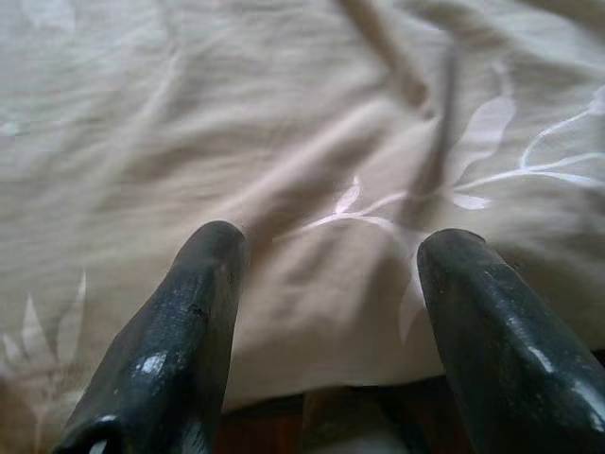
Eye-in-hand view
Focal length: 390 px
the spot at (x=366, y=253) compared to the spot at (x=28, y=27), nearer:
the spot at (x=366, y=253)
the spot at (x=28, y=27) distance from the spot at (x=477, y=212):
279 millimeters
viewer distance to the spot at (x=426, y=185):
179 millimeters
